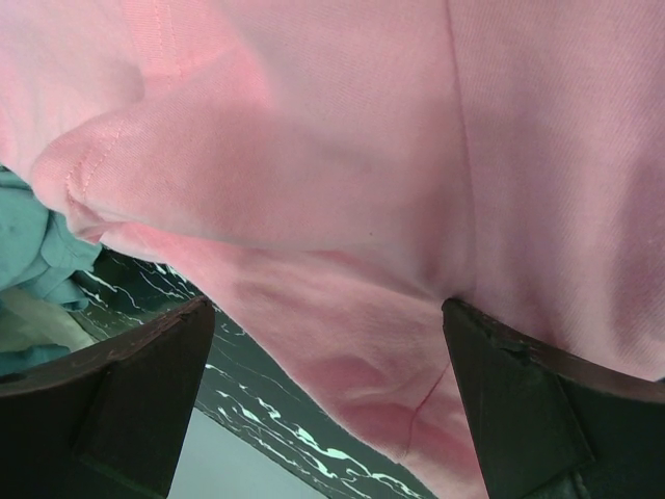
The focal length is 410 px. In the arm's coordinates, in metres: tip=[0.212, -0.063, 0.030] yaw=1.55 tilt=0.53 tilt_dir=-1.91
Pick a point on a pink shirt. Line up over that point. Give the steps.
Pink shirt: pixel (345, 165)
Going straight down, the gripper lands at: (336, 295)
Offset right in the image ≈ -0.003 m
Offset up in the image ≈ 0.048 m
Image right, in the arm's axes = (cos(yaw), sin(yaw)) = (cos(1.55), sin(1.55)) = (0.021, 1.000)
Image up, in the arm's axes = (-sin(yaw), cos(yaw)) = (-1.000, 0.021)
Move = offset right × image right + offset up × image up = -0.003 × (0.021, 1.000) + 0.048 × (-1.000, 0.021) = (-0.048, -0.002) m
Goal = tip + move = (0.212, -0.063) + (-0.048, -0.002) = (0.164, -0.065) m
Distance to move = √((-0.048)² + (-0.002)²) = 0.048 m
Lined up before moving (within 0.02 m)? 0.048 ≥ 0.02, so no
